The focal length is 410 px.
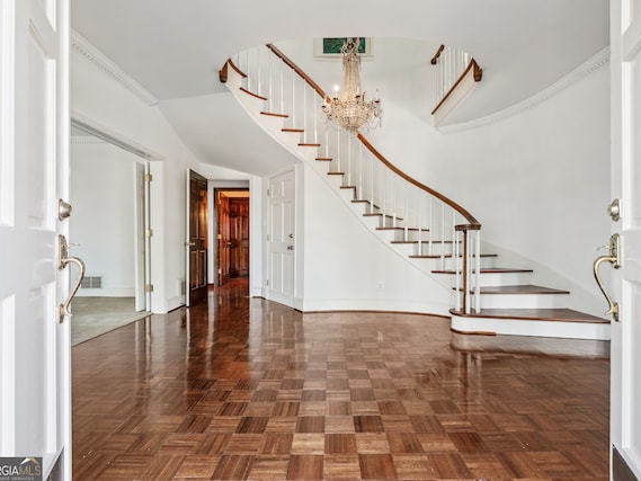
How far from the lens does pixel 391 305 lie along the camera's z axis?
17.4 ft

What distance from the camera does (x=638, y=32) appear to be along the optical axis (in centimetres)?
105

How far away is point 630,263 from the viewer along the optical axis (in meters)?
1.09

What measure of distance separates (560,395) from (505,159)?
3499 mm

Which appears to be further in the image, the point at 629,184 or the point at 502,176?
the point at 502,176

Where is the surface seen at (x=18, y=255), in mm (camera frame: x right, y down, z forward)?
(-607, 30, 837)

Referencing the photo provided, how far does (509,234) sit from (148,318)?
4562 millimetres

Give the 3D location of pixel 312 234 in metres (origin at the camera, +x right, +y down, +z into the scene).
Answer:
(-0.10, -0.07, 5.36)

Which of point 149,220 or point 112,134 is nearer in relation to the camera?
point 112,134

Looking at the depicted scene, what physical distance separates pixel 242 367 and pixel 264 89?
400 centimetres

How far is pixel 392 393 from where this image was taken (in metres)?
2.46

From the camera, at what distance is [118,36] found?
317 cm

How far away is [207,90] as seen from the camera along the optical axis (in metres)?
4.34

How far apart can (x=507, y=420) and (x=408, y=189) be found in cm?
407

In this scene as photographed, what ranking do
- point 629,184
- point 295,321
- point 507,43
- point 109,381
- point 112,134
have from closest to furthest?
1. point 629,184
2. point 109,381
3. point 507,43
4. point 112,134
5. point 295,321

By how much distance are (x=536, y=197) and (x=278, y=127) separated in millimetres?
3202

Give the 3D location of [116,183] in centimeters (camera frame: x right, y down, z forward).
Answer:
(-330, -93, 670)

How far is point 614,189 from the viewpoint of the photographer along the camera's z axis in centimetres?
120

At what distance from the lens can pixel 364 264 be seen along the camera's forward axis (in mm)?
5377

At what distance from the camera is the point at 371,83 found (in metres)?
6.57

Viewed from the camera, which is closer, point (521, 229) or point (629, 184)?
point (629, 184)

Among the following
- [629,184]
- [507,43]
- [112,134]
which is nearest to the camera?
[629,184]

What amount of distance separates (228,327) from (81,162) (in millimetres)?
4248
